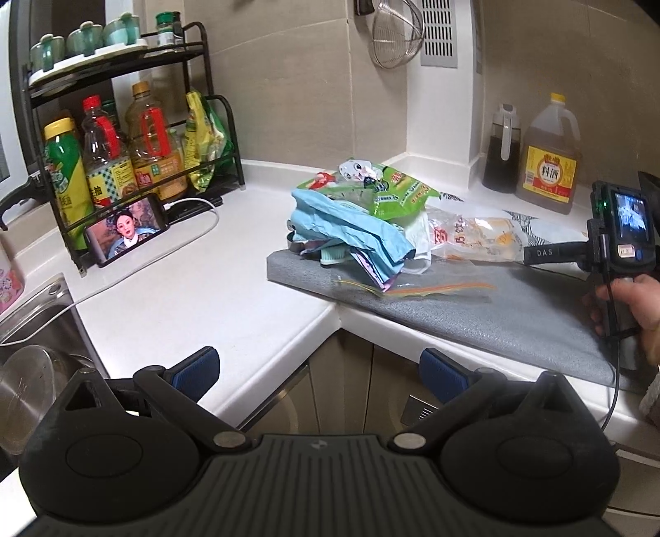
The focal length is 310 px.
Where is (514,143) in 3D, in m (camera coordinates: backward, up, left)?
(-0.523, 0.288, -0.417)

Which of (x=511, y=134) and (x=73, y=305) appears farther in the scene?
(x=511, y=134)

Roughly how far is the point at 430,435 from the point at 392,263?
0.767 ft

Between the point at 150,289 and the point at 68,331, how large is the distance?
0.159 metres

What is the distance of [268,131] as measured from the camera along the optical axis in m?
0.579

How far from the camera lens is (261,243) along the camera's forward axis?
1.516 ft

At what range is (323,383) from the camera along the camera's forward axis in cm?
40.6

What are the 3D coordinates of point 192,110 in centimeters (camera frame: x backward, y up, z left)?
(-49.3, 31.9, 25.1)

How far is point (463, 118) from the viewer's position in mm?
535

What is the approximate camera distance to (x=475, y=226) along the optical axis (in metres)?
0.384

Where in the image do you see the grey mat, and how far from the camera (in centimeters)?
(516,314), 27.8 centimeters

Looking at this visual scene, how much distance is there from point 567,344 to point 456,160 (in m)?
0.490

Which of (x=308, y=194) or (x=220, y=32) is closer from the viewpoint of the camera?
(x=308, y=194)

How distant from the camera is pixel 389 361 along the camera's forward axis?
1.217 ft

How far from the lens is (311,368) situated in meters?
0.363

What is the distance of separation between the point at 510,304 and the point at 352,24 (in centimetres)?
47.0

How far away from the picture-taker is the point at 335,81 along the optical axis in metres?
0.437
